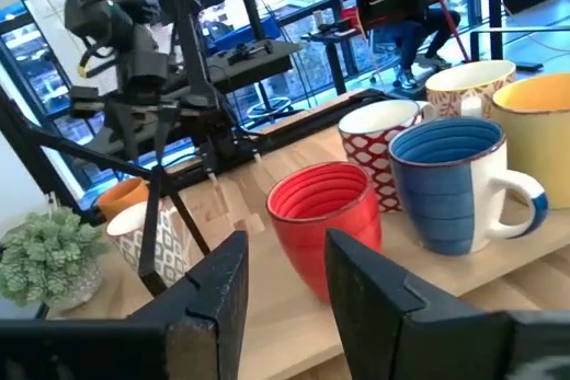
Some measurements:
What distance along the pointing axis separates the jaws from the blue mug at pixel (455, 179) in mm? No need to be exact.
151
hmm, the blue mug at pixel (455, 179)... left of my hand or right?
right
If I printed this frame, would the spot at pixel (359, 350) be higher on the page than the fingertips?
no
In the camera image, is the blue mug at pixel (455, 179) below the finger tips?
no
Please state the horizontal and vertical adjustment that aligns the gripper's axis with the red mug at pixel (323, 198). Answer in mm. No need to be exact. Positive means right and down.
(55, 73)
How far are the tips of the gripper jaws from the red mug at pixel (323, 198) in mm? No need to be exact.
227
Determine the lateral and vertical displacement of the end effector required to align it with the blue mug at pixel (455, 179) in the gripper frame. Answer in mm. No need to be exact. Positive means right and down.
(139, 33)
